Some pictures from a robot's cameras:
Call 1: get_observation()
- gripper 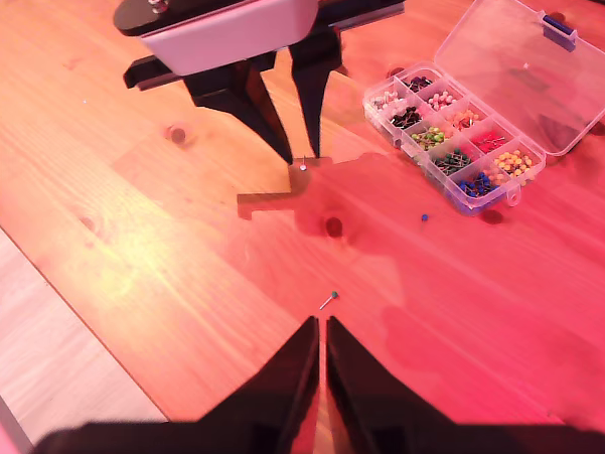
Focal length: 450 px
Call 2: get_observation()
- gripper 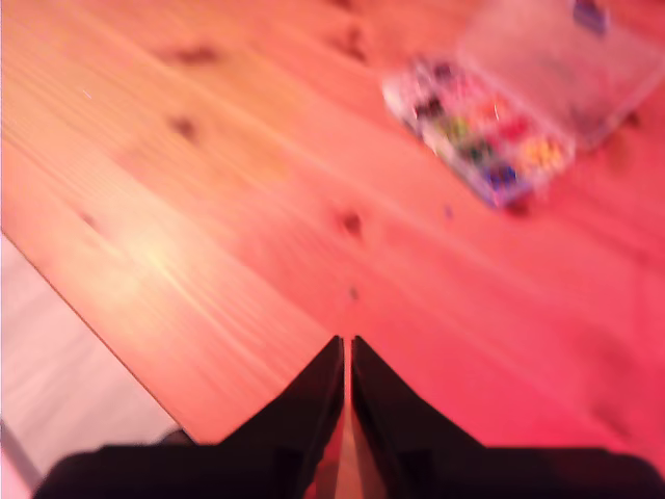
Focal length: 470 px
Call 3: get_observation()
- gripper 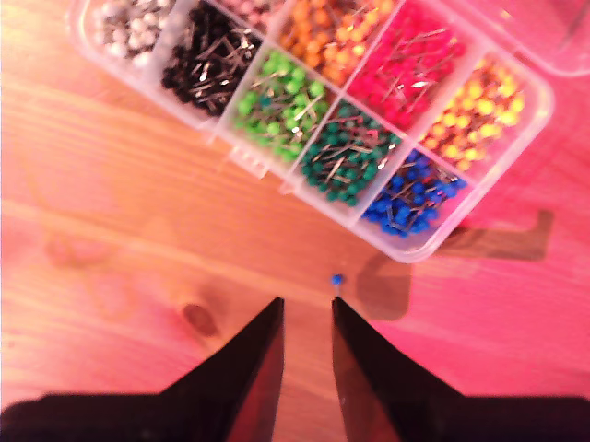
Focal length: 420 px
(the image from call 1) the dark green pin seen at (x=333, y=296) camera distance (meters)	0.274
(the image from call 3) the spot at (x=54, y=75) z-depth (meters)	0.140
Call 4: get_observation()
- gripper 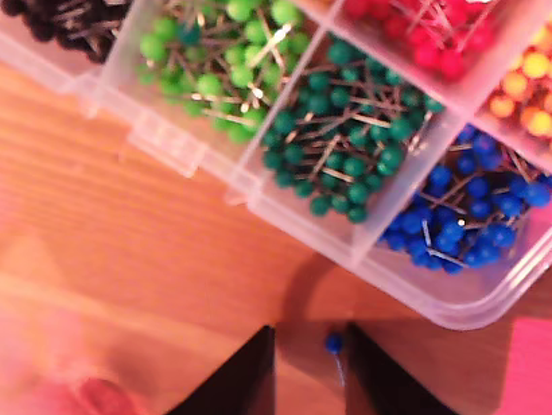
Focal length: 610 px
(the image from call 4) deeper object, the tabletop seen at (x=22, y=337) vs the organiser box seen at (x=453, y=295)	tabletop
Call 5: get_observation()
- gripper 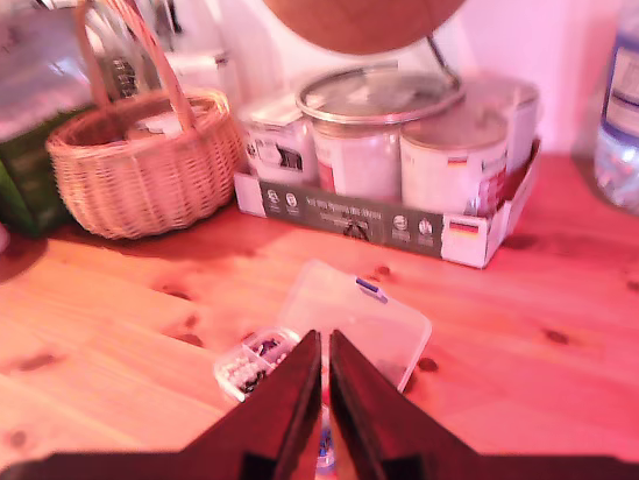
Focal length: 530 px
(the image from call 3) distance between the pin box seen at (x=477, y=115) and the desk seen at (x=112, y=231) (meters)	0.133
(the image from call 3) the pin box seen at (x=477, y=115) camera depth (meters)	0.124
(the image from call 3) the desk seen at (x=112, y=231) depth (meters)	0.158
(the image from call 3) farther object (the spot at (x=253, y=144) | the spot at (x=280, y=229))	spot at (x=280, y=229)
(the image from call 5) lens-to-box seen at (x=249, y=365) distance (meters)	0.407
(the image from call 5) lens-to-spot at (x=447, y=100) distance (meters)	0.528
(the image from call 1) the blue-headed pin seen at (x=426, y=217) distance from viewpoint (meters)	0.294
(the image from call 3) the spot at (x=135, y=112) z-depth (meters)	0.142
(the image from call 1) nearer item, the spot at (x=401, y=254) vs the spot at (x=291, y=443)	spot at (x=291, y=443)
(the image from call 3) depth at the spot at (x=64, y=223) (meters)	0.159
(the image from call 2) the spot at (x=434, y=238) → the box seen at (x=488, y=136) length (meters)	0.081
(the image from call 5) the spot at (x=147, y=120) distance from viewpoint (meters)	0.672
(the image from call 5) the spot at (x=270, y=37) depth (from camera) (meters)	0.811
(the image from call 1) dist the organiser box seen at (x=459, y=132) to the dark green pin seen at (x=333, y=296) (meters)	0.144
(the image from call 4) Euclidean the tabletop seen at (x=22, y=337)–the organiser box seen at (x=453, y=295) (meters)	0.098
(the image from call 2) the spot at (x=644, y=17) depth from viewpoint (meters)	0.368
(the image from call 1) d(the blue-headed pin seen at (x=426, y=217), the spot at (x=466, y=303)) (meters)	0.062
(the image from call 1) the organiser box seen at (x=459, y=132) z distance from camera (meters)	0.312
